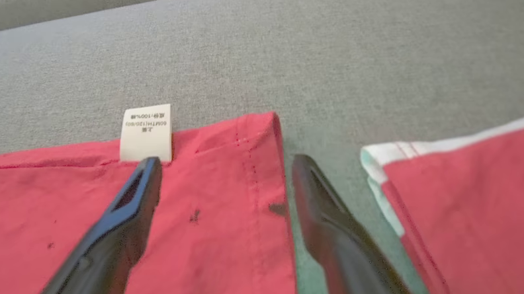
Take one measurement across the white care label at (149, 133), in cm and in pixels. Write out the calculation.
Physical size ~ 2.7 cm
Edges: (121, 133), (171, 133)
Apparent size = 171 - 121 = 50 px
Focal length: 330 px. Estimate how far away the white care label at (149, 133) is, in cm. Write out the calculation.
Distance = focal length * physical size / apparent size = 330 * 2.7 / 50 = 17.8 cm
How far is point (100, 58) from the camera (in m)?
0.244
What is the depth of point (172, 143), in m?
0.174
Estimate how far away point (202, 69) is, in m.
0.214
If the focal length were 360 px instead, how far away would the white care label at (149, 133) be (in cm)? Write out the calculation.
Distance = focal length * physical size / apparent size = 360 * 2.7 / 50 = 19.4 cm
